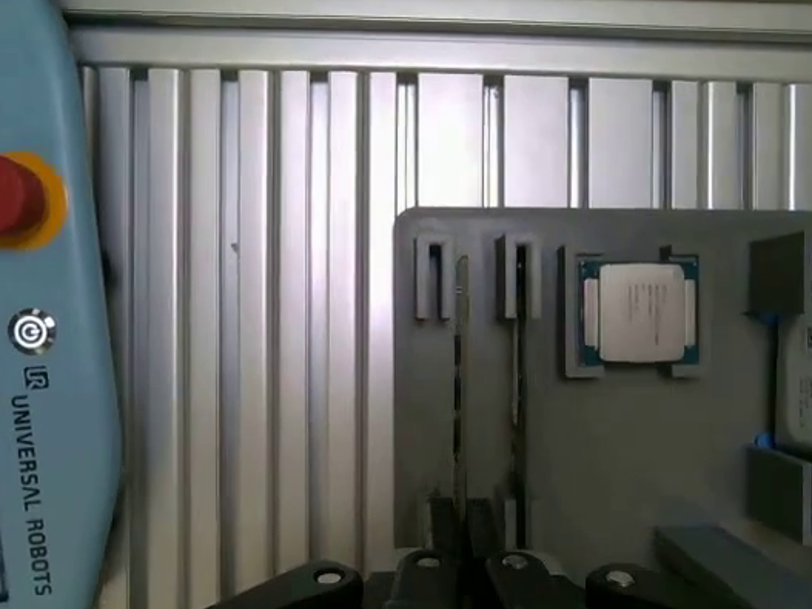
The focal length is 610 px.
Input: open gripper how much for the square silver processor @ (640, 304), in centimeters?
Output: about 4.9 cm
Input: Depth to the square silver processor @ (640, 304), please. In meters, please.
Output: about 0.256 m
